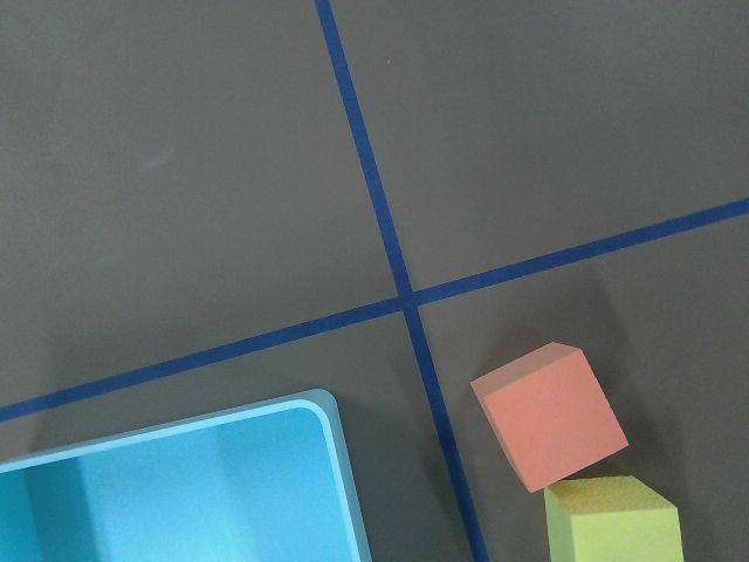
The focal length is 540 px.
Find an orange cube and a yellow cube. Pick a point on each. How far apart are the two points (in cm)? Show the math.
Orange cube: at (547, 413), depth ~ 31.0 cm
Yellow cube: at (611, 520), depth ~ 30.9 cm
Gap across the image ~ 7.1 cm
Depth gap = 31.0 - 30.9 = 0.1 cm
Total distance = sqrt(gap across the image**2 + depth gap**2) = sqrt(7.1**2 + 0.1**2) = 7.1 cm
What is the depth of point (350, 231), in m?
0.38
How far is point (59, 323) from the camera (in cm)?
38.1
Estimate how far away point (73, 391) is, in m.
0.38
